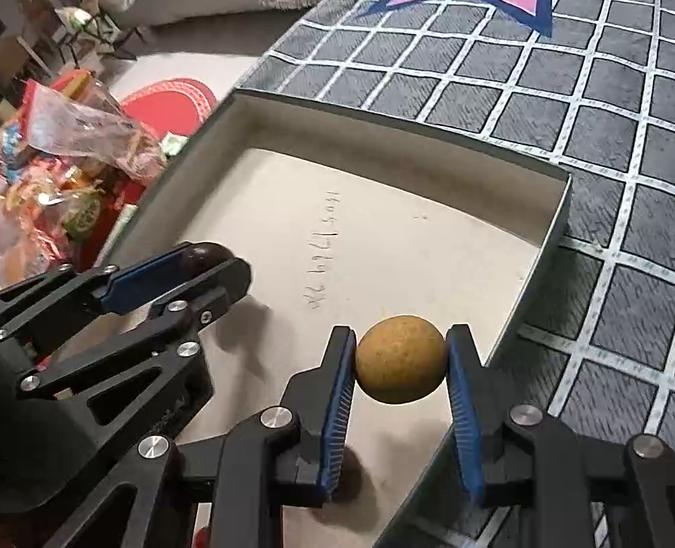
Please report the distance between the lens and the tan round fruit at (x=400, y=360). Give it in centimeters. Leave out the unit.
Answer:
10.4
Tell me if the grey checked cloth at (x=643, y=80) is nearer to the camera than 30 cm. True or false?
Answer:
True
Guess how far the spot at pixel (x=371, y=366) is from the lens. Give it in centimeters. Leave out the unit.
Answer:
10.7
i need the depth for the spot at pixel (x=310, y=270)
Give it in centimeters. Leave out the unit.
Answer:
19.5
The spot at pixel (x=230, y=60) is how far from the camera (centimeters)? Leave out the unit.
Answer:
148.8
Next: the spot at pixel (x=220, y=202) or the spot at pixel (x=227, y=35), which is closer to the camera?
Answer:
spot at pixel (x=220, y=202)
